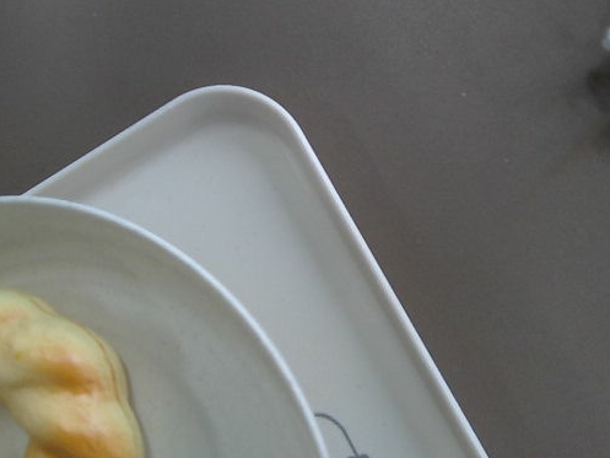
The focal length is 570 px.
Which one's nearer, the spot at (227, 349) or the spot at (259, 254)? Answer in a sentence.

The spot at (227, 349) is closer to the camera.

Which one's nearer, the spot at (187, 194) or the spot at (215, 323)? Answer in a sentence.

The spot at (215, 323) is closer to the camera.

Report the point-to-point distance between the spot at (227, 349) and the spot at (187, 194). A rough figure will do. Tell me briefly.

Best guess: 70 mm.

